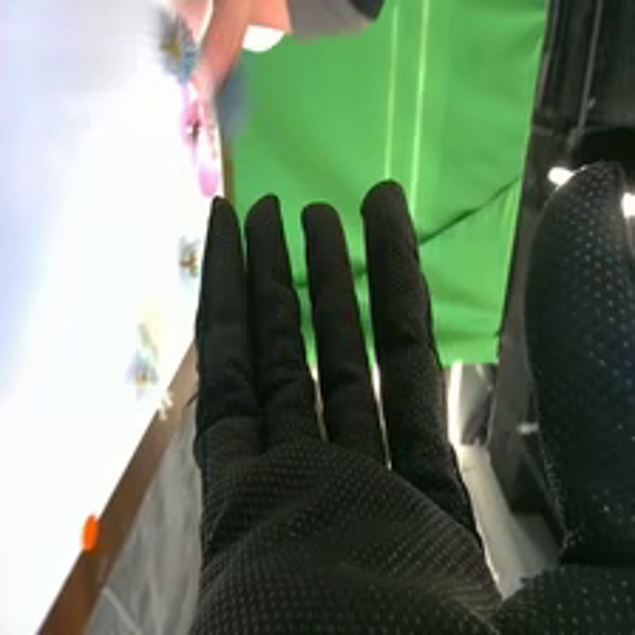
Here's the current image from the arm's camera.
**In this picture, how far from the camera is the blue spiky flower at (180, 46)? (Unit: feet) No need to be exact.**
1

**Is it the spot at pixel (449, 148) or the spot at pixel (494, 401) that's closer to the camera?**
spot at pixel (449, 148)

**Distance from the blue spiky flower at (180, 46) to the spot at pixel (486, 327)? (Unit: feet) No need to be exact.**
4

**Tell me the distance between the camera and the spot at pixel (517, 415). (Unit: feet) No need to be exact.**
7

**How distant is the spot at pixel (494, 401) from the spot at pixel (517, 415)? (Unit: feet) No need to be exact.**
1

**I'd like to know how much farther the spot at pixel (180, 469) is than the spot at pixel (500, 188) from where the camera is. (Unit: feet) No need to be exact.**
1

